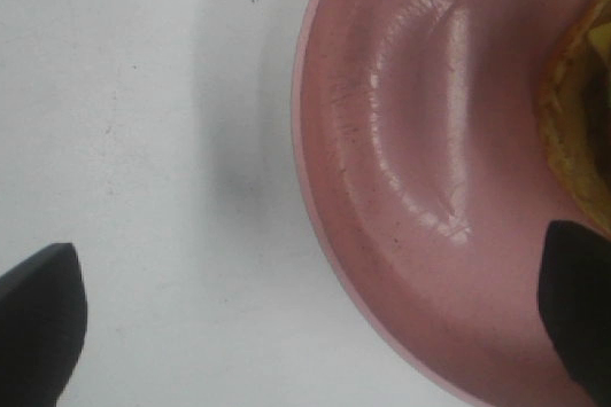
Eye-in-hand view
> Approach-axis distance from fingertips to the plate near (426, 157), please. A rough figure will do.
8 centimetres.
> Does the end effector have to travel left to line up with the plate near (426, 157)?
No.
